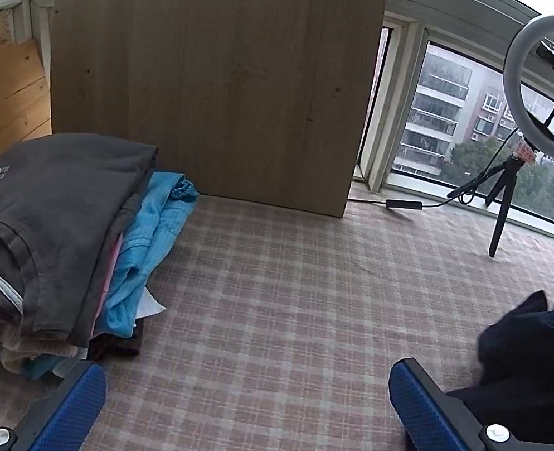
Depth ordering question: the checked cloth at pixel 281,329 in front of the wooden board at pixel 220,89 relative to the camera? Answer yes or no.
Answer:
yes
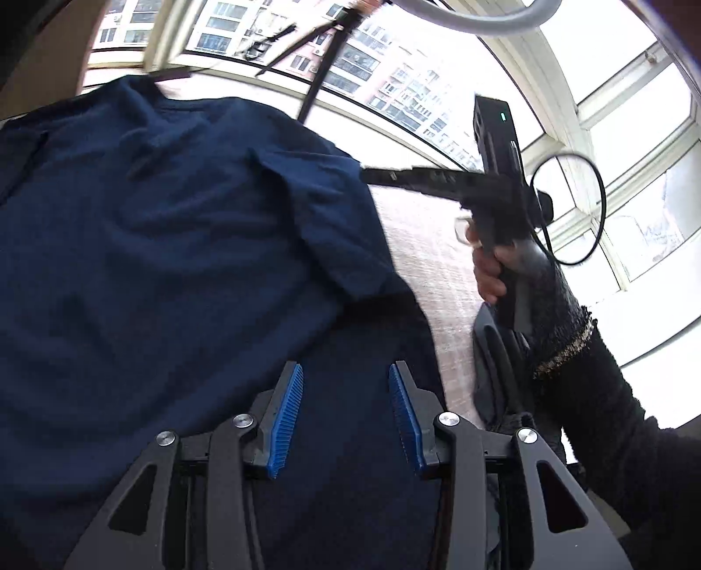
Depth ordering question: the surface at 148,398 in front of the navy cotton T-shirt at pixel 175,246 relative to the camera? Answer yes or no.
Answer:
yes
